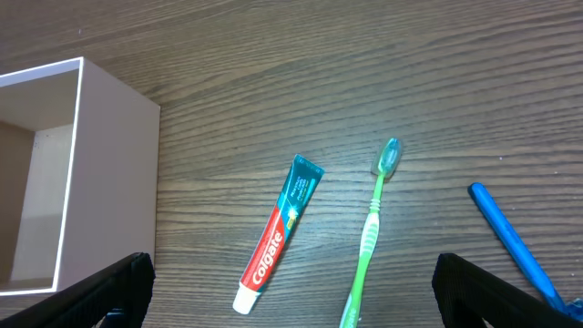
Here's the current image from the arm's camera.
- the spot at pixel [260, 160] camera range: 300 mm
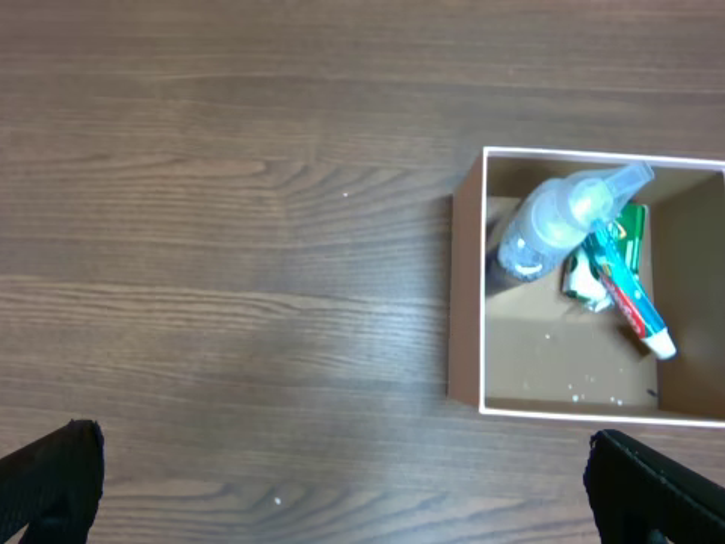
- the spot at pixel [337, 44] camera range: 479 mm
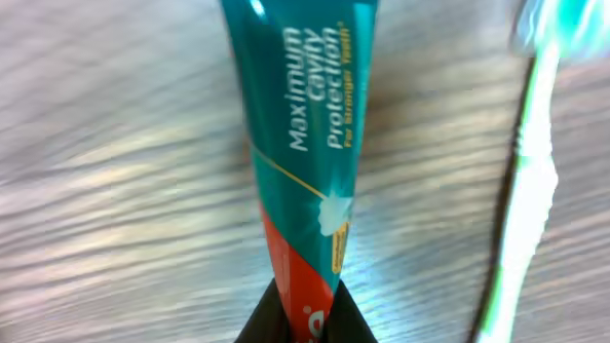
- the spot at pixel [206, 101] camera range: 115 mm
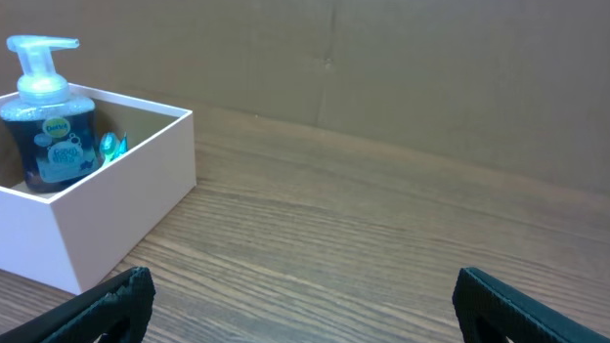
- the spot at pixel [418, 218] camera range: 422 mm
